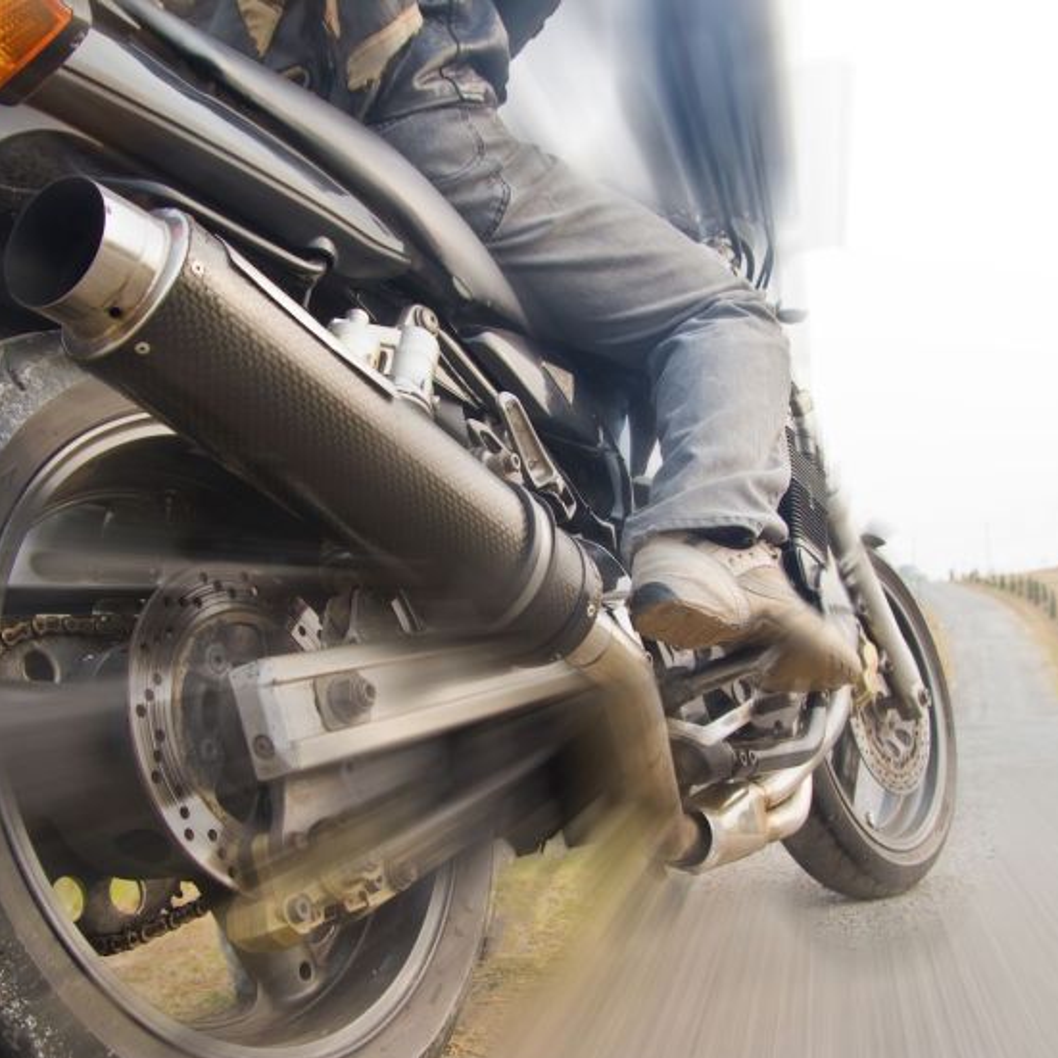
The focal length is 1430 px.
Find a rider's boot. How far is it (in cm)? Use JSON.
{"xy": [738, 609], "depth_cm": 127.9}
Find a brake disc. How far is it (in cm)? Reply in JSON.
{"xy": [198, 711], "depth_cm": 112.8}
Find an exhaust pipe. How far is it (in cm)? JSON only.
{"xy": [327, 442], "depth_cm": 96.2}
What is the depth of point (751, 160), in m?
1.622
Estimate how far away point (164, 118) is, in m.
1.009
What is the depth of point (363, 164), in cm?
119.5
